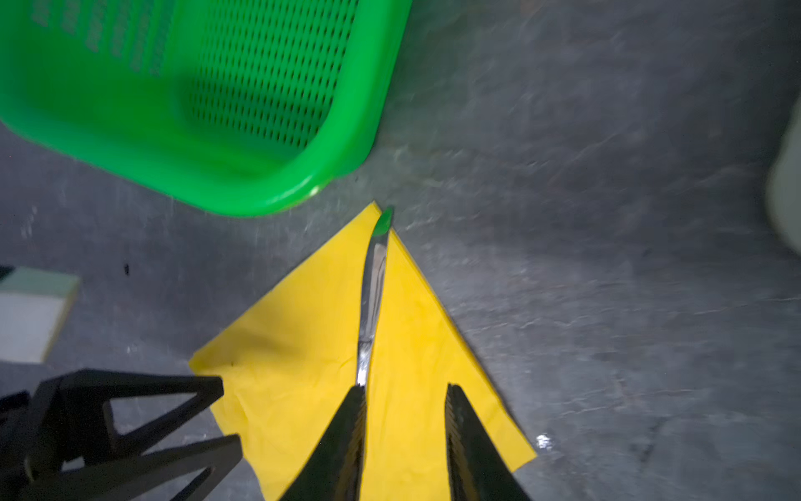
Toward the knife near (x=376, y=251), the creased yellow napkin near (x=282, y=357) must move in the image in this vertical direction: up.
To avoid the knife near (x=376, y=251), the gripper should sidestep right.
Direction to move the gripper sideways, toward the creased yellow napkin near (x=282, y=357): left.
